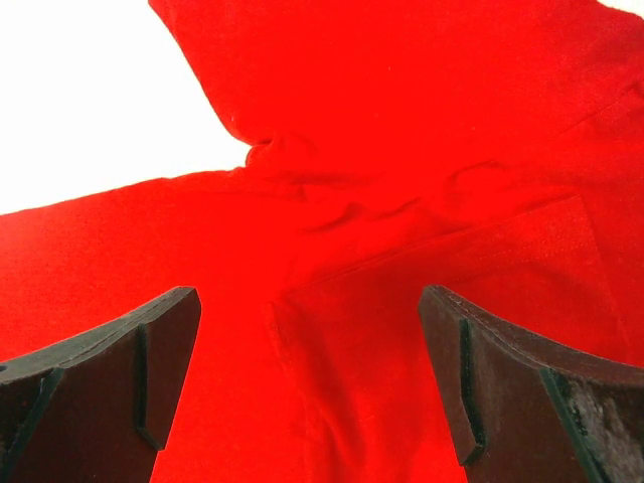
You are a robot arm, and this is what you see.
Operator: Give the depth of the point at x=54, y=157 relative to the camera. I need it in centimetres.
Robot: 26.2 cm
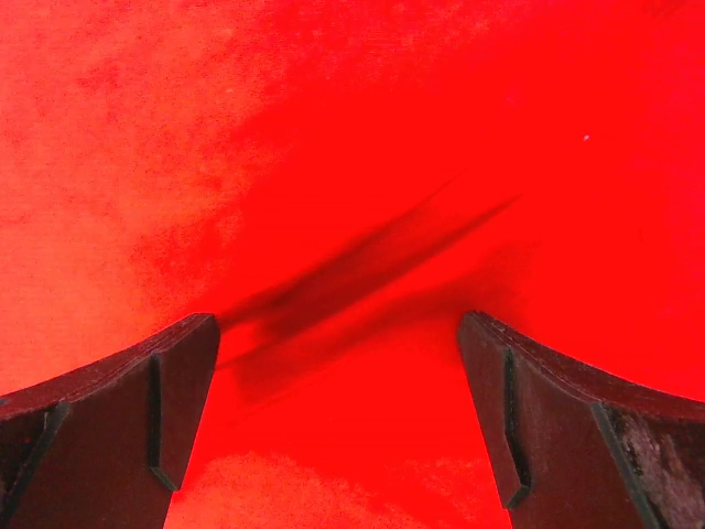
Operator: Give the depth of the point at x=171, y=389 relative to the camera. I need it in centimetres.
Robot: 11.2 cm
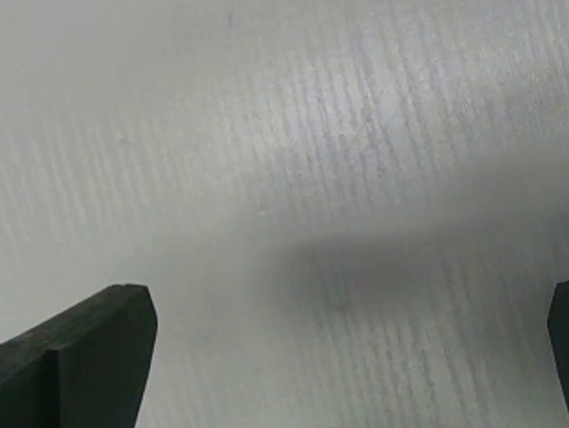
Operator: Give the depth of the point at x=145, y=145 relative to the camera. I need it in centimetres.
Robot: 19.3 cm
